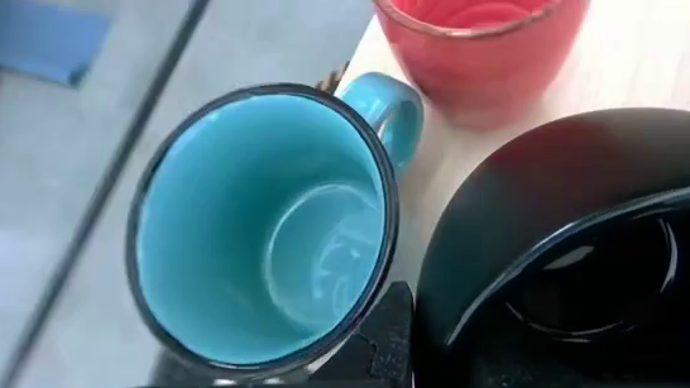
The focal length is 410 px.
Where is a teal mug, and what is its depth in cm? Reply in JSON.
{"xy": [263, 216], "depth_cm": 20.7}
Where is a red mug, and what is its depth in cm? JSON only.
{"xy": [479, 49], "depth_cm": 16.4}
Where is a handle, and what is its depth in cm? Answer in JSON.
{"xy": [384, 100], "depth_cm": 19.5}
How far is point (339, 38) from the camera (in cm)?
121.9
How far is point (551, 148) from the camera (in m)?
0.092
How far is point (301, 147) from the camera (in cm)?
18.6
